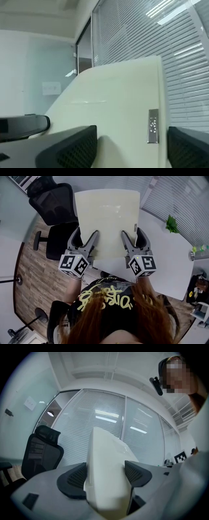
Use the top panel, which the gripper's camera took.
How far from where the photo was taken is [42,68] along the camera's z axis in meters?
1.717

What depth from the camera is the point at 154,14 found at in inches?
19.87

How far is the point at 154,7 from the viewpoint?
0.499 m

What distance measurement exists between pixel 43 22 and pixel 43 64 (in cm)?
98.6

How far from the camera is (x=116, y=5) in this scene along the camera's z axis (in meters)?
0.872

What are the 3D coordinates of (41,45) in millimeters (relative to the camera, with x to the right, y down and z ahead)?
(-1109, -631, 1800)

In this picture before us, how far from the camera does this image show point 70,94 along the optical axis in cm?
17.9

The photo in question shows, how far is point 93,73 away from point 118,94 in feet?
0.264

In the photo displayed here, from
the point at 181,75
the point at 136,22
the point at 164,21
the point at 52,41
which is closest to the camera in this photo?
the point at 181,75

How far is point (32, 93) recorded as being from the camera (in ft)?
5.154

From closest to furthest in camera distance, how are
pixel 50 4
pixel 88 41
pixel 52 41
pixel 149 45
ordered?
1. pixel 149 45
2. pixel 88 41
3. pixel 52 41
4. pixel 50 4

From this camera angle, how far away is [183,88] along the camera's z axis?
1.267 ft

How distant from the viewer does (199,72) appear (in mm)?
322

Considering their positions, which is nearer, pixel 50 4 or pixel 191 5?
pixel 191 5

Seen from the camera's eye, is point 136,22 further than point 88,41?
No

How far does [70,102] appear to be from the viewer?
0.544ft

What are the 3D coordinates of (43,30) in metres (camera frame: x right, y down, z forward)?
(-1.250, -0.994, 1.987)

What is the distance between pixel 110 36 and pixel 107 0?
1.630ft

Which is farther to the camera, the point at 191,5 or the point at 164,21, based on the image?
the point at 164,21

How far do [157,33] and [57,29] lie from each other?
7.268 ft

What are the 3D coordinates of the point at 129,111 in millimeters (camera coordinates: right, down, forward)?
(27, 30, 118)

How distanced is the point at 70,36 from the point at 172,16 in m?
2.166

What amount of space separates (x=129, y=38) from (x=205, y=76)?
0.545 meters
